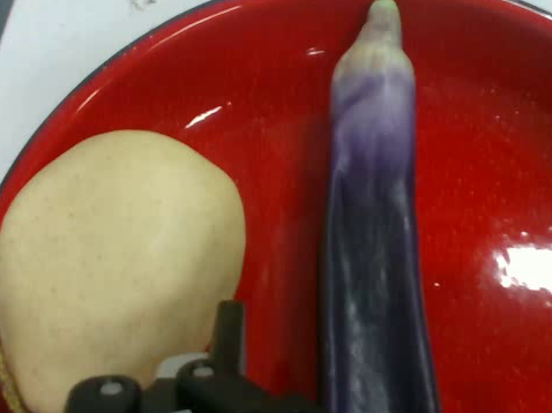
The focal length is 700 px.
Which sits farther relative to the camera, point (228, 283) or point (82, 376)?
point (228, 283)

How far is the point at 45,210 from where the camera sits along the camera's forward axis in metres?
0.209

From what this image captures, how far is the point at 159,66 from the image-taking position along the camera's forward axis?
26.0 centimetres

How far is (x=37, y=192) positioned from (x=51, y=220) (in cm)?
1.4

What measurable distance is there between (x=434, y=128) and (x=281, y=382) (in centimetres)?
10.9

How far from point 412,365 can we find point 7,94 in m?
0.202

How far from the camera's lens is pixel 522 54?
0.240 m

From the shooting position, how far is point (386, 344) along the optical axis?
0.206 m

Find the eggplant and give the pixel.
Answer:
(374, 233)

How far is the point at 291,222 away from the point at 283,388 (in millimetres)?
60

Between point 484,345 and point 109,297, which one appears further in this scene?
point 484,345

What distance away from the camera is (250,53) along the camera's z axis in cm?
26.7

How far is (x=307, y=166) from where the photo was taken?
26.5 cm

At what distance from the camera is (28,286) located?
0.201m

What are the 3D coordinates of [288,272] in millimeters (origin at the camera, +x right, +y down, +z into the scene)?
(4, 24, 252)

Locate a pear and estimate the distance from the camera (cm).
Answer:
[118,265], 19.7 cm

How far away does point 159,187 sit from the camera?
20.5 cm

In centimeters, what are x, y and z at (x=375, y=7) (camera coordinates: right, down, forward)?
(3.5, -7.0, 24.6)

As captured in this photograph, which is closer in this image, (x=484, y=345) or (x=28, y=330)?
(x=28, y=330)
